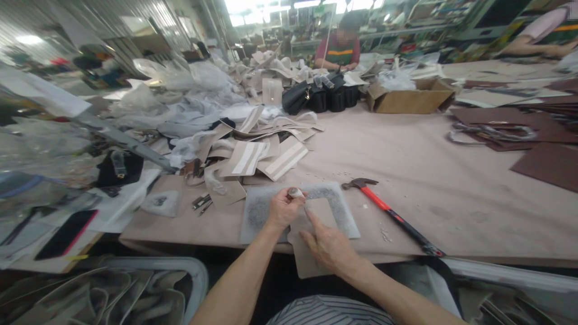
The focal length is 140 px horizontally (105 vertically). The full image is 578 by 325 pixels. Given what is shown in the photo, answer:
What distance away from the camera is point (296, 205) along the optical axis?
33.9 cm

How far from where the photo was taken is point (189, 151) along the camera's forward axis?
61.9cm

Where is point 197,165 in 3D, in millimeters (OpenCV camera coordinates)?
(-365, 14, 615)

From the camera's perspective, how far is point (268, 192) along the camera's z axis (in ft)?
1.534

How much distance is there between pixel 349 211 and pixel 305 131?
0.457 m

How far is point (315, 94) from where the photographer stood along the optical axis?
0.784 meters

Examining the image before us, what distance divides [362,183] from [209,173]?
494 millimetres

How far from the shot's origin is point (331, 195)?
0.432 meters

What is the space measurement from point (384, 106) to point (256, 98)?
2.376 feet

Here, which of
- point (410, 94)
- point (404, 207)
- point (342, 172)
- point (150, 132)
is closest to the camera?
point (404, 207)

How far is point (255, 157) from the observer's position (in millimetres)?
501

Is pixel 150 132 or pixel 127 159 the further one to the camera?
pixel 150 132

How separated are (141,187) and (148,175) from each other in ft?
0.204

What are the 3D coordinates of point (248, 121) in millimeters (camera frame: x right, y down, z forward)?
(-176, -280, 734)

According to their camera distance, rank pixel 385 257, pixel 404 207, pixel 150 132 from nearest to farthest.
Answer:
pixel 385 257
pixel 404 207
pixel 150 132

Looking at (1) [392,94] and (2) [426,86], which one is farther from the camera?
(2) [426,86]

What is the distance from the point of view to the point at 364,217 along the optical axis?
39.7 centimetres

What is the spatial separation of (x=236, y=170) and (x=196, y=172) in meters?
0.234

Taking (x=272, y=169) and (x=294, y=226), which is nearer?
(x=294, y=226)

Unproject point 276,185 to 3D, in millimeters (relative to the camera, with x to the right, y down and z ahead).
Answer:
(-21, 104, 495)

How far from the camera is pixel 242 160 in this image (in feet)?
1.684

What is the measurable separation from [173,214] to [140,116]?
80.8cm

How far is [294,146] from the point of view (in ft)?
1.842
